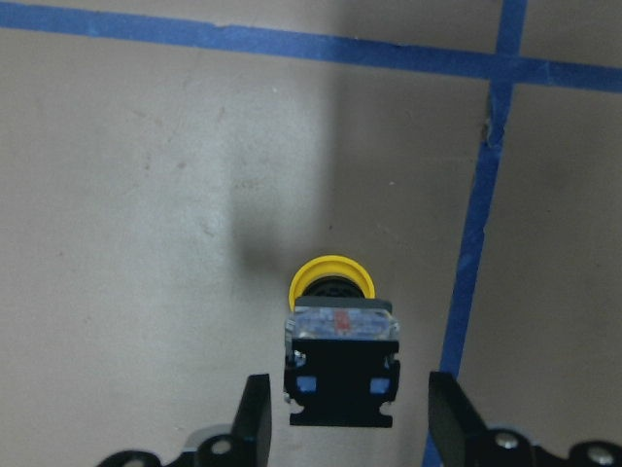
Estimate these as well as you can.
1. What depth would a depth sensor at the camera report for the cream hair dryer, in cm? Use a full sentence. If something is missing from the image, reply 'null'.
null
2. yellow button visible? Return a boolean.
True
